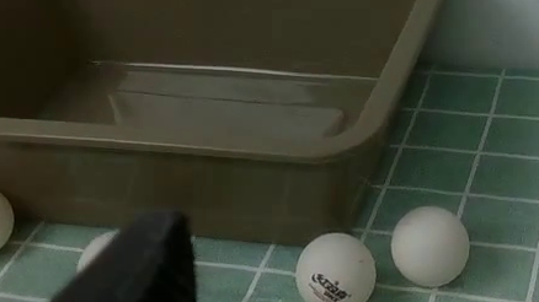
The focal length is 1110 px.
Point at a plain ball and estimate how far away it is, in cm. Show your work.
Position in the image: (430, 244)
Endpoints: (430, 206), (430, 286)
Apparent size = 286 - 206 = 80 px
Physical size ≈ 4.0 cm
Distance from the camera = focal length × physical size / apparent size = 1110 × 4.0 / 80 = 55.5 cm
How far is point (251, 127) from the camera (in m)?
0.718
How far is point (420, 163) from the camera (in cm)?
67.5
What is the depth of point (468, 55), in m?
0.765
